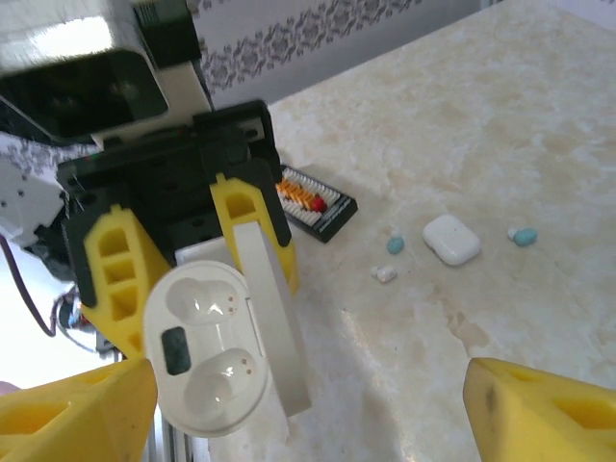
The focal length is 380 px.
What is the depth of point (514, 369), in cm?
8.3
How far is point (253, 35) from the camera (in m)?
0.649
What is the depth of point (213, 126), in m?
0.172
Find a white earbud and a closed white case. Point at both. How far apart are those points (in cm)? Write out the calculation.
White earbud: pixel (385, 274), depth ≈ 41.3 cm
Closed white case: pixel (451, 240), depth ≈ 40.5 cm
Offset across the image ≈ 7.9 cm
Depth offset = 41.3 − 40.5 = 0.8 cm
Distance = √(offset across the image² + depth offset²) = √(7.9² + 0.8²) = 7.9 cm
